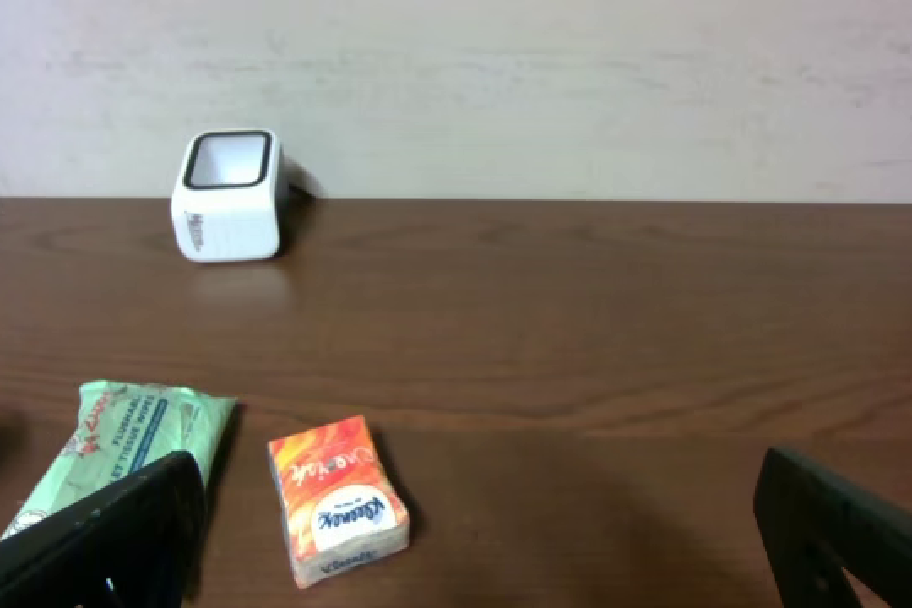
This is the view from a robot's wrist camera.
In image terms, is the orange snack packet left of the end effector? (Y/N)
Y
please estimate depth for the orange snack packet
Roughly is fine. Answer in a sentence.
The distance between the lens and the orange snack packet is 24 centimeters.
My hand camera: how far up or down to the orange snack packet from my aim? Roughly is fine. Answer in a sentence.
Looking through the wrist camera, the vertical separation between the gripper's forward line and the orange snack packet is 11 centimeters down.
